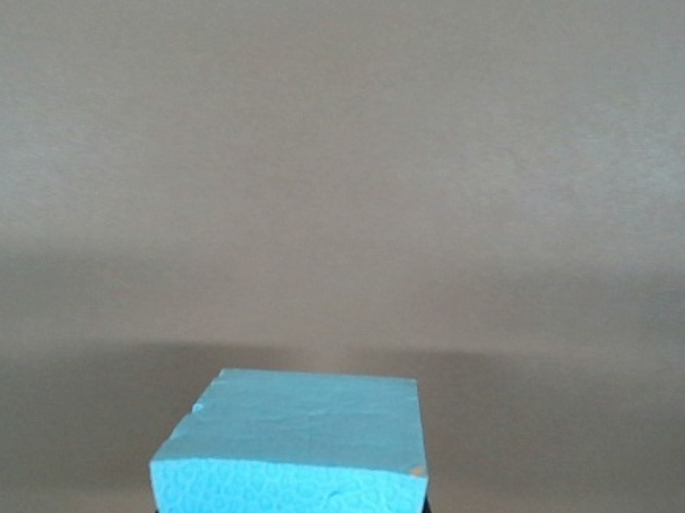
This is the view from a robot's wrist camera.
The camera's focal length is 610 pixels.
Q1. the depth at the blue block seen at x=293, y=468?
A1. 12.2 centimetres.

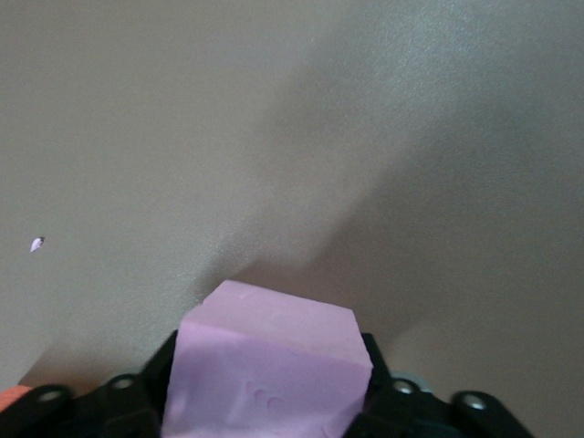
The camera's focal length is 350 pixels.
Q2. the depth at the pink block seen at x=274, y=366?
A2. 11.5 centimetres.

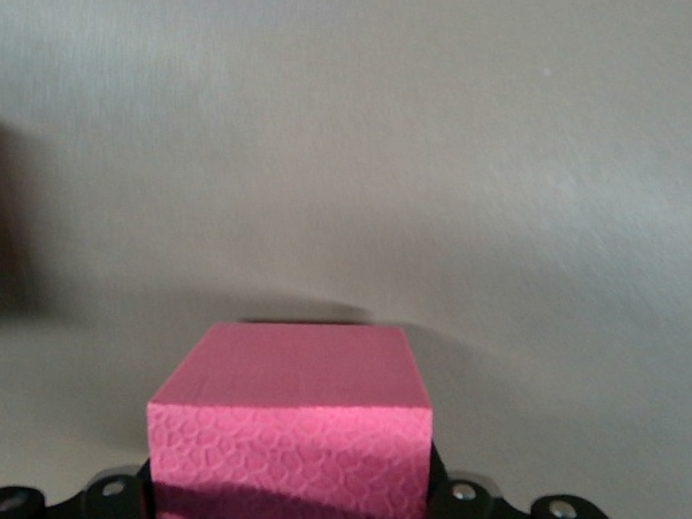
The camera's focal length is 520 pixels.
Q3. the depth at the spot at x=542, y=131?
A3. 17.4 centimetres.

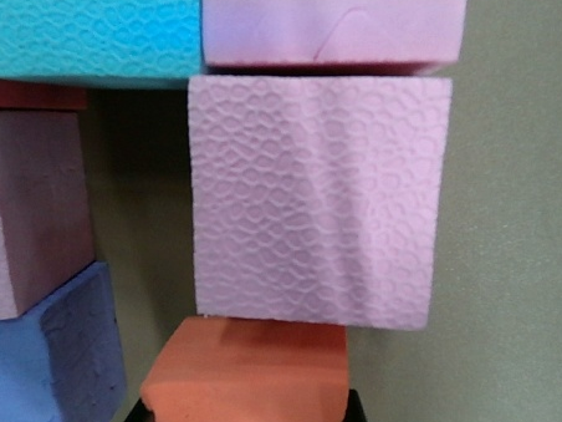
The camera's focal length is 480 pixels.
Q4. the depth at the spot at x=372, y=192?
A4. 11.2 centimetres.

